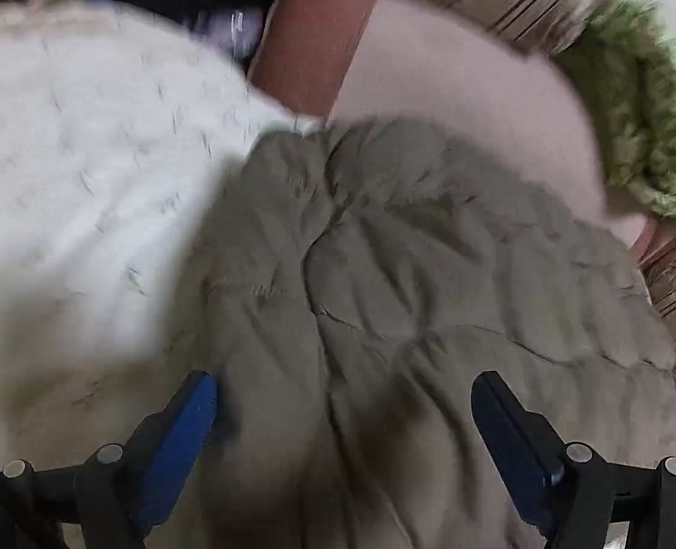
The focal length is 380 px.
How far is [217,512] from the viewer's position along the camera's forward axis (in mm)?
100

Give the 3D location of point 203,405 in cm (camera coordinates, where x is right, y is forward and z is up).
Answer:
(-4.0, 10.3, -3.9)

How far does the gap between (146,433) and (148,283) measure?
0.147 m

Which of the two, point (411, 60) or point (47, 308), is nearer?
point (47, 308)

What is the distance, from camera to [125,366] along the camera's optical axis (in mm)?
170

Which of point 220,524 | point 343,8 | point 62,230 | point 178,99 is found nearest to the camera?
point 220,524

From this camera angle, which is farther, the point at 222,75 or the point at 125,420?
the point at 222,75

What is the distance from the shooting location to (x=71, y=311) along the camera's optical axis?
16.8 centimetres

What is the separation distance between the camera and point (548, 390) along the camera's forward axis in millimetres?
160

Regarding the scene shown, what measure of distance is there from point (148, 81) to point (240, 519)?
365 millimetres

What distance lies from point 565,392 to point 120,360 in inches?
9.18

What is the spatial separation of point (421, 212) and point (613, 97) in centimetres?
51.5

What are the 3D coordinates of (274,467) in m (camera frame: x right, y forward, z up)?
(-0.021, 0.111, -0.063)

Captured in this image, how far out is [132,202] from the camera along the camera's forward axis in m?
0.227

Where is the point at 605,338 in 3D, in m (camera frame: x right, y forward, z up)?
(0.178, 0.202, -0.043)

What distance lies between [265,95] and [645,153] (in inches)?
22.54

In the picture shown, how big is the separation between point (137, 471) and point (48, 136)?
28.6cm

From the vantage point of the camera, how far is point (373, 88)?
403 mm

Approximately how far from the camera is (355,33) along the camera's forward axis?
0.367 metres

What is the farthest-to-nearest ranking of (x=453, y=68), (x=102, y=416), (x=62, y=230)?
(x=453, y=68) > (x=62, y=230) > (x=102, y=416)

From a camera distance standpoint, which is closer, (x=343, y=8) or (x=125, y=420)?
(x=125, y=420)

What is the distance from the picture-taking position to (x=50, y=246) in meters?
0.180

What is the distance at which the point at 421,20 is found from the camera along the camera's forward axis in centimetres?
37.2
